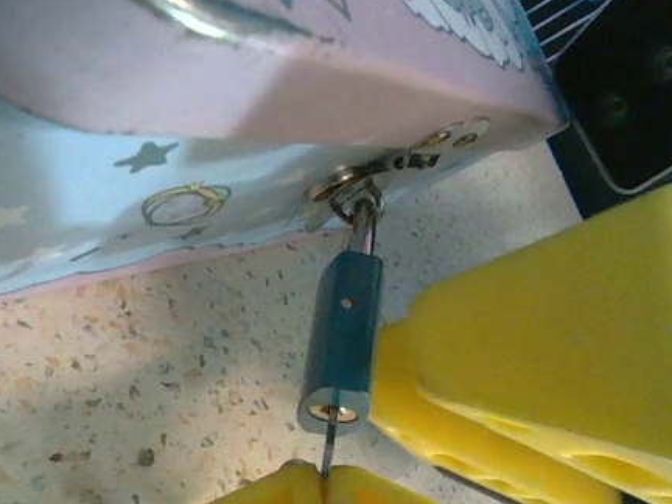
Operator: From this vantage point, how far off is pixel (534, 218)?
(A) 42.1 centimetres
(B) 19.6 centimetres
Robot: (A) 42.1 centimetres
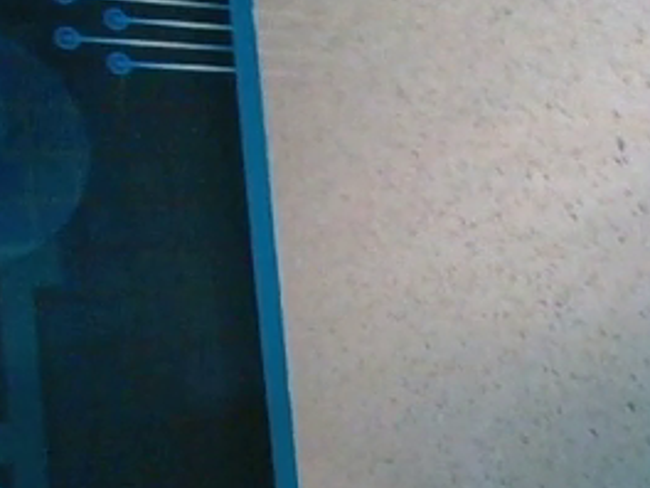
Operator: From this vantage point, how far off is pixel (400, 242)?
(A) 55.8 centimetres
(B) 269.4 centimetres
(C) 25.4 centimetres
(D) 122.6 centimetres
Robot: (A) 55.8 centimetres
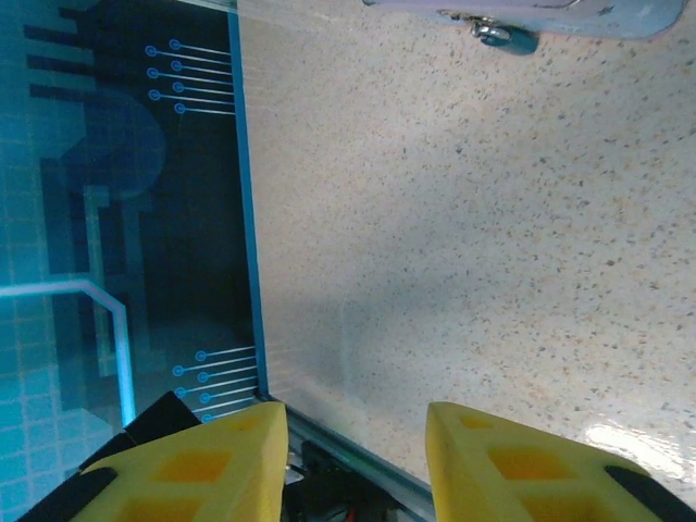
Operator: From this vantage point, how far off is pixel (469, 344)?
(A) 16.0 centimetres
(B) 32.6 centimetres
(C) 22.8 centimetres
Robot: (B) 32.6 centimetres
